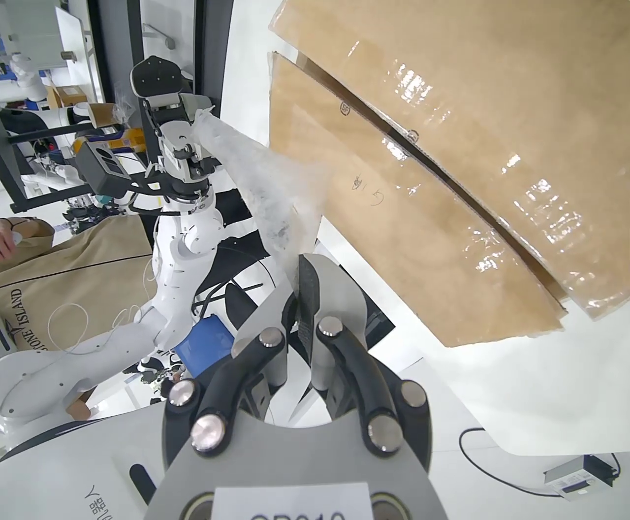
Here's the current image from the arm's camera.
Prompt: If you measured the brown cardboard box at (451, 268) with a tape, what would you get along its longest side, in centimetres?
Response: Approx. 31.0 centimetres

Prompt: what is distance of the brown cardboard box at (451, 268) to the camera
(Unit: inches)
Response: Approx. 7.7 inches

